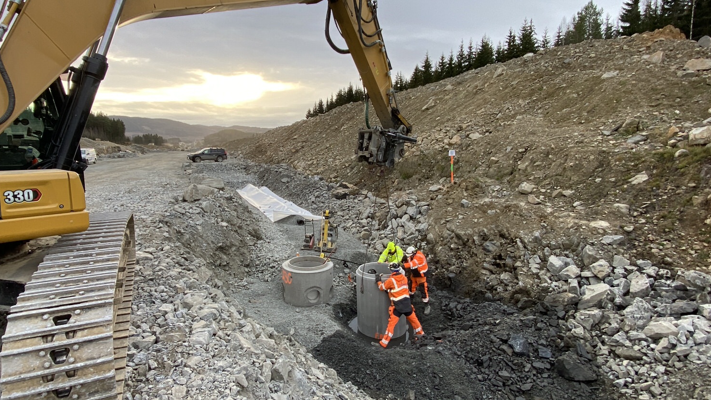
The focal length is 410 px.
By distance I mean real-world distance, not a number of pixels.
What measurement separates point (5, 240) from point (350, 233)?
8716 mm

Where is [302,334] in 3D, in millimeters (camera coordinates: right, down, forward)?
(-788, 1926, 5918)

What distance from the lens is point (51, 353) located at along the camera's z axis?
231 centimetres

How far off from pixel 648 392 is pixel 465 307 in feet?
8.46

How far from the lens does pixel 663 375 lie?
15.4ft

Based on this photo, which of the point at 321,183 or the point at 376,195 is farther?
the point at 321,183

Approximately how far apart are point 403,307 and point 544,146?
19.3 feet

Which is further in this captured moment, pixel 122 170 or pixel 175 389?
pixel 122 170

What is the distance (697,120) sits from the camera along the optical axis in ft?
28.2

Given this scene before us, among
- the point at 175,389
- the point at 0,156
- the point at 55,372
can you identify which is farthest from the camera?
the point at 0,156

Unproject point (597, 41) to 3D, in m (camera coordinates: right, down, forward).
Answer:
(8.43, -5.58, 15.26)

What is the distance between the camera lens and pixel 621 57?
42.2ft

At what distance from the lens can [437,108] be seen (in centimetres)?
1719

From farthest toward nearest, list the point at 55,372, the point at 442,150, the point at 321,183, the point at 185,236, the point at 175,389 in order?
the point at 321,183 > the point at 442,150 > the point at 185,236 > the point at 175,389 > the point at 55,372

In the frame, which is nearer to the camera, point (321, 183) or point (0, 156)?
point (0, 156)

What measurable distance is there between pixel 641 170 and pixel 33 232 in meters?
8.98

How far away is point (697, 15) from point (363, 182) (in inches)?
988

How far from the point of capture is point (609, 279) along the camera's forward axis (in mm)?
6166

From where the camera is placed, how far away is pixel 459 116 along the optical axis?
1455cm

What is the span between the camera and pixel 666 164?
7613 millimetres

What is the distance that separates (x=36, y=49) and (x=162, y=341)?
2.64 meters

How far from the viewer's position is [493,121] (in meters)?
12.9

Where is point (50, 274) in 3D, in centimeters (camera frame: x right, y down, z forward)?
(-212, 52, 269)
